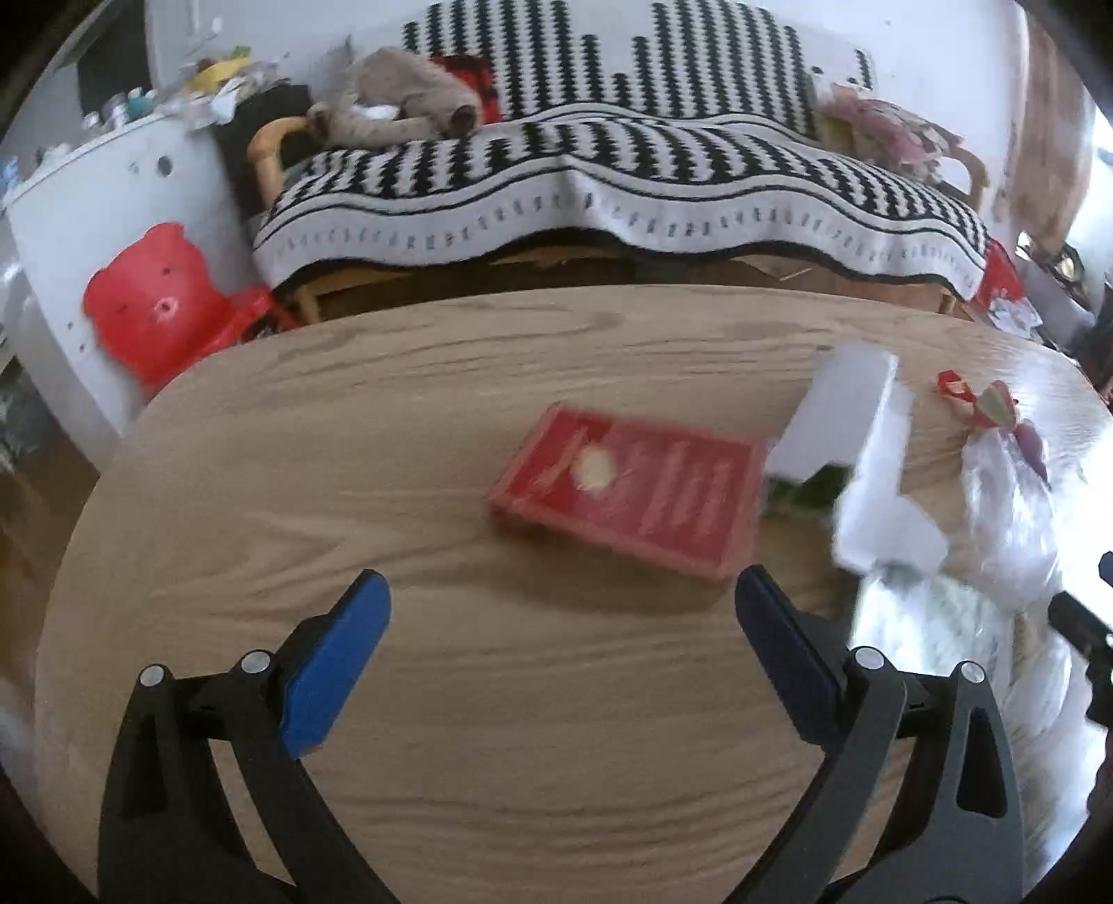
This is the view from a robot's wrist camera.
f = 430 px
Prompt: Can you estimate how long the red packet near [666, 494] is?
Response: 0.094 metres

